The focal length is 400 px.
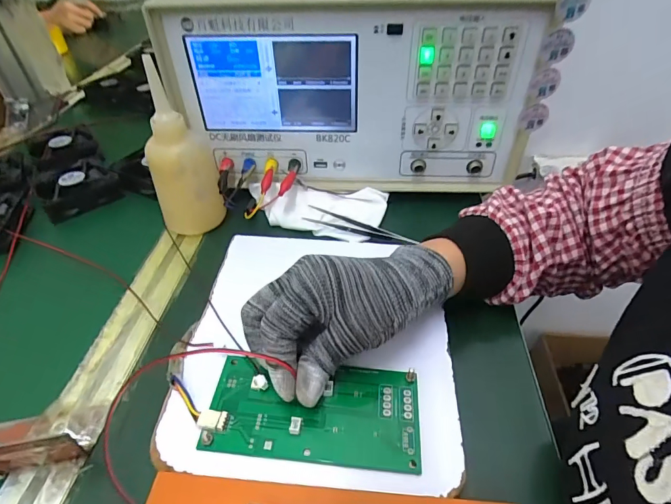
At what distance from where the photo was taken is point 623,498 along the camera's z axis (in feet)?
0.570

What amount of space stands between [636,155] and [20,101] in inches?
30.29

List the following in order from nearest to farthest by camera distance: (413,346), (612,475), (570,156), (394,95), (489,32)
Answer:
1. (612,475)
2. (413,346)
3. (489,32)
4. (394,95)
5. (570,156)

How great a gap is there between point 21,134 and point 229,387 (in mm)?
570

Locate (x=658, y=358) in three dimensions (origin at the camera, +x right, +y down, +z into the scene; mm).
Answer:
(159, 52, 196)

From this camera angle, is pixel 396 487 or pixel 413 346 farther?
pixel 413 346

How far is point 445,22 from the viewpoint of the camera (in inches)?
13.02

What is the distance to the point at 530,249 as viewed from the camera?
0.315 metres

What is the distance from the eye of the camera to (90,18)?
3.358 ft

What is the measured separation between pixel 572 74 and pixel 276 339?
475 millimetres

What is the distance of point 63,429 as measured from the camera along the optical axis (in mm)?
260

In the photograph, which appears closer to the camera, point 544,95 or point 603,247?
point 603,247

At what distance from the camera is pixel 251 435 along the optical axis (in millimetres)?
246

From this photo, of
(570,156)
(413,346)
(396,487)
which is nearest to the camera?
(396,487)

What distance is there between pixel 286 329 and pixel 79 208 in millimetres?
348

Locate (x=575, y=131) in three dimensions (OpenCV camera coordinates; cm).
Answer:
(33.3, -16.8, 55.3)

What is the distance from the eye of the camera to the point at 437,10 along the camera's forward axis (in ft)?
1.068

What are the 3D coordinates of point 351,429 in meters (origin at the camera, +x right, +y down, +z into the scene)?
(0.010, 0.111, 0.249)

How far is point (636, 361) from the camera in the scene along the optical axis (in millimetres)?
205

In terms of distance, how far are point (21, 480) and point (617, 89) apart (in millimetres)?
704

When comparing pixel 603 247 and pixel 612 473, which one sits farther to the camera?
pixel 603 247

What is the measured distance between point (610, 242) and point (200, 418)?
319 millimetres

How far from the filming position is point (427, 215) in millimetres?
442
